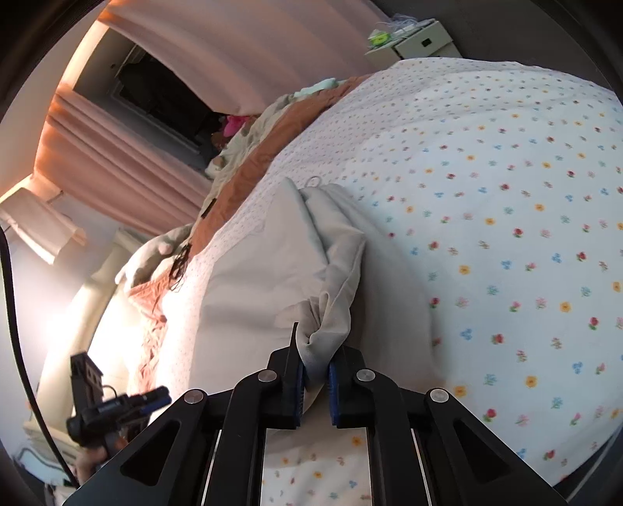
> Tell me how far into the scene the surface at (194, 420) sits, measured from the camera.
Approximately 5.4 cm
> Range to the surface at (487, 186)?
Approximately 13.8 cm
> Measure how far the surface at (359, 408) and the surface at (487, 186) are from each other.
Approximately 17.2 cm
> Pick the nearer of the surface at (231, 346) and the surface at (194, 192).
The surface at (231, 346)
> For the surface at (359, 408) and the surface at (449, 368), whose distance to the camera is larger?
The surface at (449, 368)
